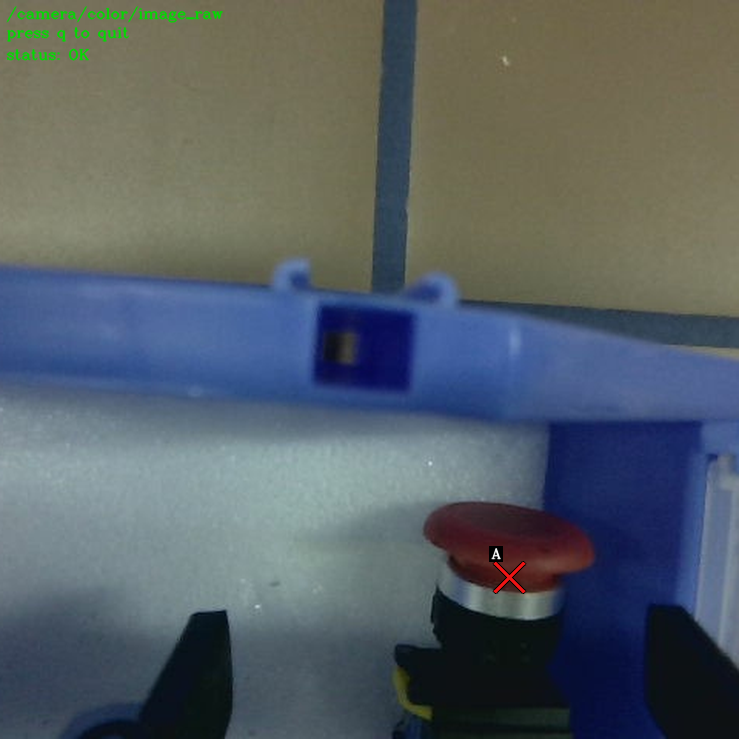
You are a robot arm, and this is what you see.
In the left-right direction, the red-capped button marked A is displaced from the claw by 1.7 centimeters to the right.
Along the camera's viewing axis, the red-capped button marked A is 15.8 centimeters out.
